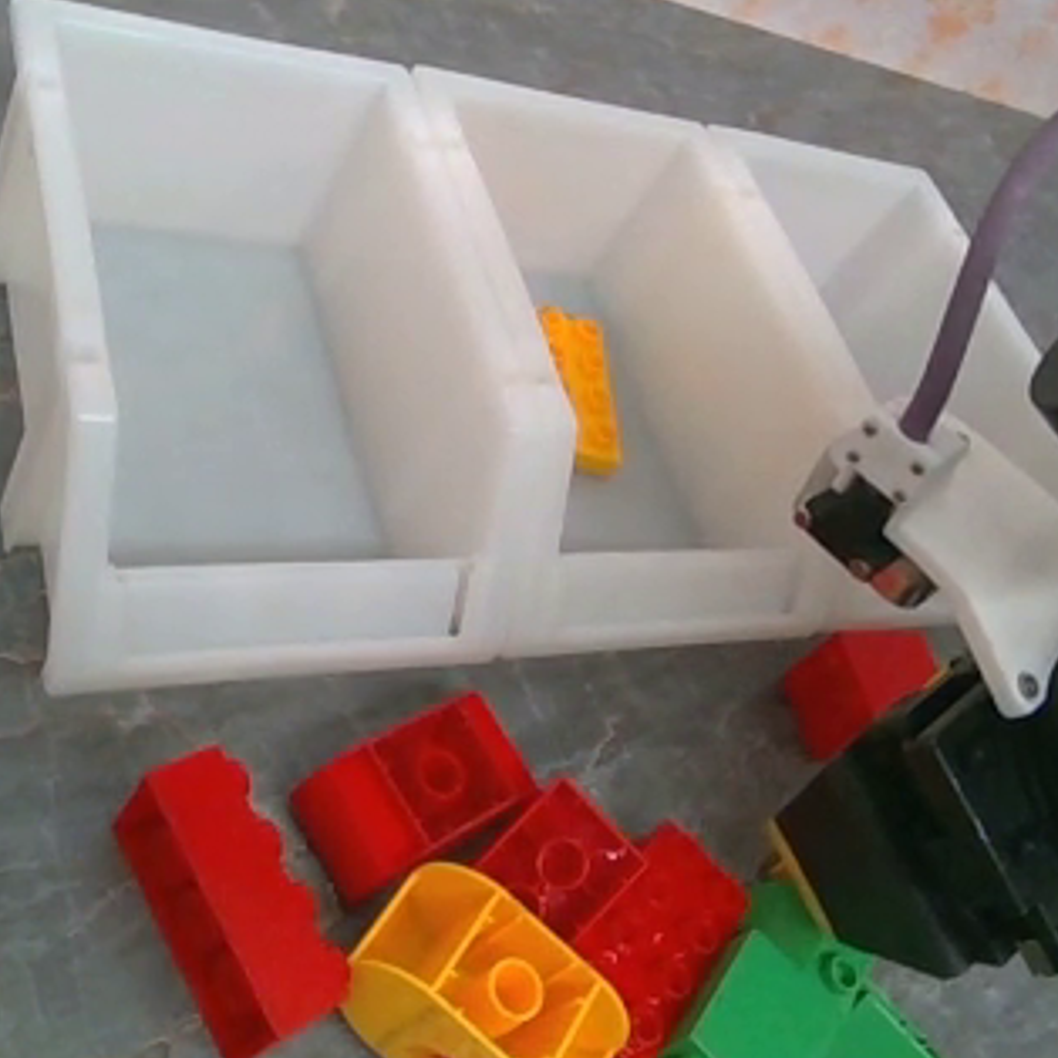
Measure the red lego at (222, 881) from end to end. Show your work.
True size ≈ 6.2 cm
Edge pixels: (168, 767), (294, 1032)
Size in the image = √((294 - 168)² + (1032 - 767)²) = 293 px
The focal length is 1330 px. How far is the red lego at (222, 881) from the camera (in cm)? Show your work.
Depth = focal length × true size / size in the image = 1330 × 6.2 / 293 = 28.1 cm
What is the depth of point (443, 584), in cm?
34.7
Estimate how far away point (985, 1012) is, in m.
0.399
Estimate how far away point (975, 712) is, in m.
0.299
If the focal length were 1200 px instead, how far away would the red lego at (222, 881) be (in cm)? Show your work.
Depth = focal length × true size / size in the image = 1200 × 6.2 / 293 = 25.4 cm
